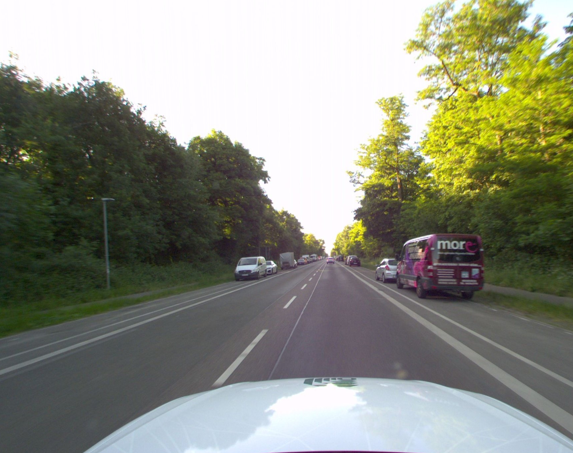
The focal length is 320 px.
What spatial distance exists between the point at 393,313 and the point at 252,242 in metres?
50.4

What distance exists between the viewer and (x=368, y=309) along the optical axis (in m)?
8.89

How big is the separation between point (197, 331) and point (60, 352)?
2316 millimetres

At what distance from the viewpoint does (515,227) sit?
15678mm

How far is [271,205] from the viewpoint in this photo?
58856 mm

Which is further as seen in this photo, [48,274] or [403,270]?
[48,274]

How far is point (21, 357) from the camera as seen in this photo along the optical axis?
19.9ft

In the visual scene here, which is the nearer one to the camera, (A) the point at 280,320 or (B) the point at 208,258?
(A) the point at 280,320

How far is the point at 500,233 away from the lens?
17014mm

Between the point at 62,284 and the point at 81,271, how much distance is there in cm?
128

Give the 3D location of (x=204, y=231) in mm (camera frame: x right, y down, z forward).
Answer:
(-7727, 629, 32614)

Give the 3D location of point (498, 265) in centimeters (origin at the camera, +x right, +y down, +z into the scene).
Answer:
(1390, 245, 1935)

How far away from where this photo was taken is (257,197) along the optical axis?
154 feet

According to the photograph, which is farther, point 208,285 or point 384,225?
point 384,225

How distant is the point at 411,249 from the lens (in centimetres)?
1294

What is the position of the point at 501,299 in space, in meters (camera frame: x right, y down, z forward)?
(7.35, 2.42, 9.97)

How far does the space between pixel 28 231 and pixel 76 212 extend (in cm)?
694

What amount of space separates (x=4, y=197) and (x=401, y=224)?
37.0m

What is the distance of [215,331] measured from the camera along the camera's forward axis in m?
6.90

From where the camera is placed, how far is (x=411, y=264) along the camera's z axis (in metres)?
12.6

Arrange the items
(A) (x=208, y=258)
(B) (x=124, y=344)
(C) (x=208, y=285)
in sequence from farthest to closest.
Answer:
(A) (x=208, y=258) → (C) (x=208, y=285) → (B) (x=124, y=344)

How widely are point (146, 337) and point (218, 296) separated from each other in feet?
25.5

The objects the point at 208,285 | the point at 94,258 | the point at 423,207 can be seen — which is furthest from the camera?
the point at 423,207
